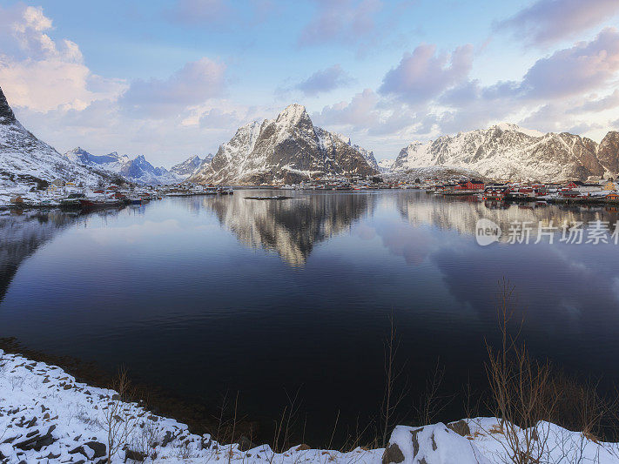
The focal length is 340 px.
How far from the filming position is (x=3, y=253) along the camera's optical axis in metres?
48.8

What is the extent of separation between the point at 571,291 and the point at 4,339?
143 feet

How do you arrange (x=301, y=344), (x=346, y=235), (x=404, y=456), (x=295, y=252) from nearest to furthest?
(x=404, y=456) → (x=301, y=344) → (x=295, y=252) → (x=346, y=235)

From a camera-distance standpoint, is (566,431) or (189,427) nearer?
(566,431)

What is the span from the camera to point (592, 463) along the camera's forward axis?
9.23m

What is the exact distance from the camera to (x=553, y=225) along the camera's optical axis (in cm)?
7122

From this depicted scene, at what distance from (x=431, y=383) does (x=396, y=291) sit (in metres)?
13.8

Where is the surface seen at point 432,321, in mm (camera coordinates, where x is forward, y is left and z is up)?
(23958, -8817, -6457)

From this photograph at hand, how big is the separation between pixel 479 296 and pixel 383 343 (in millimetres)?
12854

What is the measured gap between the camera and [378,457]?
34.0ft

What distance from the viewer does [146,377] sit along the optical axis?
1794 centimetres

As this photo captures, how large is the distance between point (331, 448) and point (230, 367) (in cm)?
776

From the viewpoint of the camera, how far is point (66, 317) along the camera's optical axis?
26.0m

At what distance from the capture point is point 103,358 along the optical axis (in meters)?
19.9

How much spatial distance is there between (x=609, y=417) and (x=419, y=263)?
27.2 m

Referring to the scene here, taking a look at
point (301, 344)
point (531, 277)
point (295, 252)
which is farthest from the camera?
point (295, 252)

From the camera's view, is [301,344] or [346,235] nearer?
[301,344]

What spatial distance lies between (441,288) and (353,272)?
9.56 metres

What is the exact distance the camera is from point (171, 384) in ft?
57.2

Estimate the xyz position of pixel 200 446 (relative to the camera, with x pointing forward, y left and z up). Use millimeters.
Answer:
(12415, 3928, -7789)

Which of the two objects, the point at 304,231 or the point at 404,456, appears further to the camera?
the point at 304,231

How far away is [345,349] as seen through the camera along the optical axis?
20411 millimetres

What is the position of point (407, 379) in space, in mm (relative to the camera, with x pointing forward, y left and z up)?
(17498, -5109, -7703)
